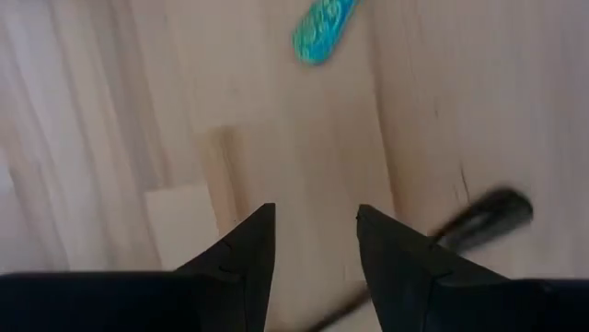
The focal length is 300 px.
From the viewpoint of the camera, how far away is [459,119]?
0.13 m

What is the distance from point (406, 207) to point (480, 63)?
0.07m

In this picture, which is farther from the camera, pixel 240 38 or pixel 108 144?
pixel 108 144

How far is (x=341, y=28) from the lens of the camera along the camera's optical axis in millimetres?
133

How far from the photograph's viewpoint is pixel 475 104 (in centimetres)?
12.7

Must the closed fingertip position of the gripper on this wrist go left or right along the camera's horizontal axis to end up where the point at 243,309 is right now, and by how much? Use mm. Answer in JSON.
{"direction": "left", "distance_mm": 21}

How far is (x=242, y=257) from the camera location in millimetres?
65

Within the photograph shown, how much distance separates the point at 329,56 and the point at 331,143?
4.0cm

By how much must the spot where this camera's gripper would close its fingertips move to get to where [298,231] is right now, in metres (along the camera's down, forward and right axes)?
(0.013, 0.043, -0.009)

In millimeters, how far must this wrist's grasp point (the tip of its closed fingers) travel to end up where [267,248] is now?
34

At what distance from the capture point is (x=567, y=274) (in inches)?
5.06

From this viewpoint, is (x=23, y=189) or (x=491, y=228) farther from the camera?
(x=23, y=189)

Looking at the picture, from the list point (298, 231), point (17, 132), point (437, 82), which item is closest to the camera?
point (437, 82)

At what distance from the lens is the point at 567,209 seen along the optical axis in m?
0.12

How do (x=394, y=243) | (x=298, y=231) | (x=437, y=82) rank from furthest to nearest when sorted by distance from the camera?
(x=298, y=231) → (x=437, y=82) → (x=394, y=243)

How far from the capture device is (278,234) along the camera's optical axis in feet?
0.51

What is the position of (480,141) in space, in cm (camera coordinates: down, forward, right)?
(-1.2, 12.8, 8.0)

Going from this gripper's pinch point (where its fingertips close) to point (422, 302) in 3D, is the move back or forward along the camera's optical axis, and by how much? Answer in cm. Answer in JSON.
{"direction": "back", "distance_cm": 4.5}

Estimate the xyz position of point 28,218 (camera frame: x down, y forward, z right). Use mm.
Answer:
(32, 192, -175)

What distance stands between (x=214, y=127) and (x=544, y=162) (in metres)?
0.15

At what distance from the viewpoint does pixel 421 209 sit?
0.14 metres

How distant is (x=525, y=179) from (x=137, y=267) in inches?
8.18

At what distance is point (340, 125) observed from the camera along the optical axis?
0.14 meters

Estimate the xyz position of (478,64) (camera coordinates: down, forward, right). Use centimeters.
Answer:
(-4.4, 12.4, 7.6)

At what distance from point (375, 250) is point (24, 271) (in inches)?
9.40
